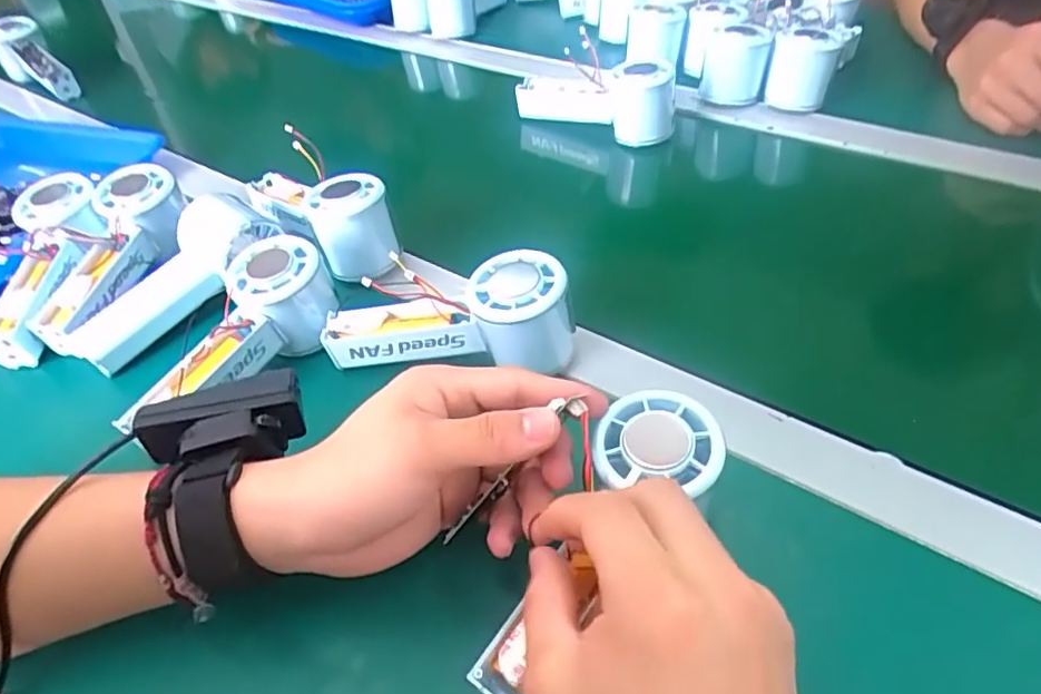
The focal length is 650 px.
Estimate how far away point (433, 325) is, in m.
0.37
